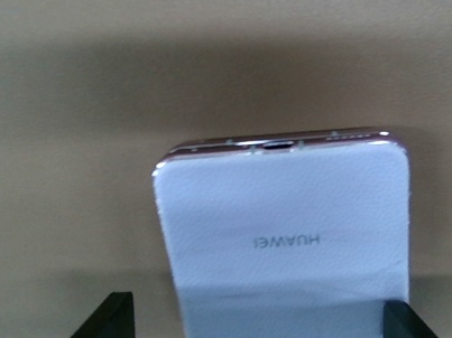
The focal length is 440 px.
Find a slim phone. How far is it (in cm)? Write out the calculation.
Position in the image: (284, 225)
Edge pixels: (171, 264), (407, 246)
Span in the image = sqrt((407 - 171)^2 + (264 - 246)^2) = 237 px
Actual span ≈ 7.1 cm
Distance = focal length * actual span / span in the image = 440 * 7.1 / 237 = 13.2 cm
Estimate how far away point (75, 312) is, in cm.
15.9
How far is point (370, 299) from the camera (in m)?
0.136
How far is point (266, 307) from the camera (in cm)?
13.7
